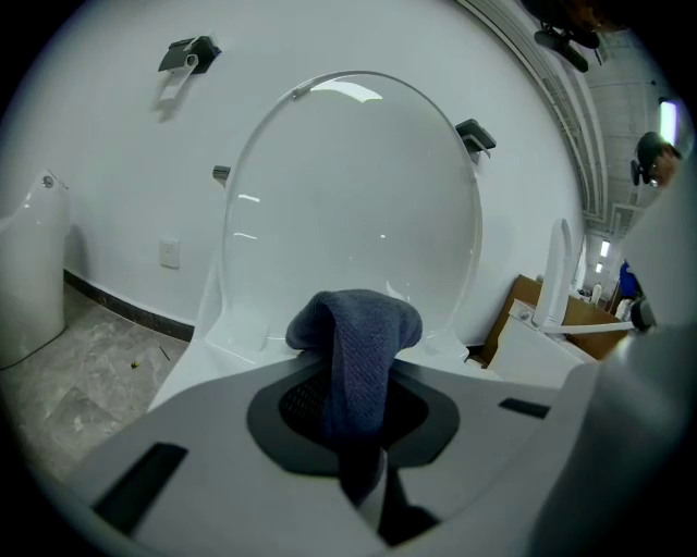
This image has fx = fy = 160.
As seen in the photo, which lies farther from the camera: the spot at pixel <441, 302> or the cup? no cup visible
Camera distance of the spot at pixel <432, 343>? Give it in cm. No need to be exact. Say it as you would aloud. twenty centimetres
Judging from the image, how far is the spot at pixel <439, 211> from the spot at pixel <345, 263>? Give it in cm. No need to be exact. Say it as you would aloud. fifteen centimetres
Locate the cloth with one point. <361, 326>
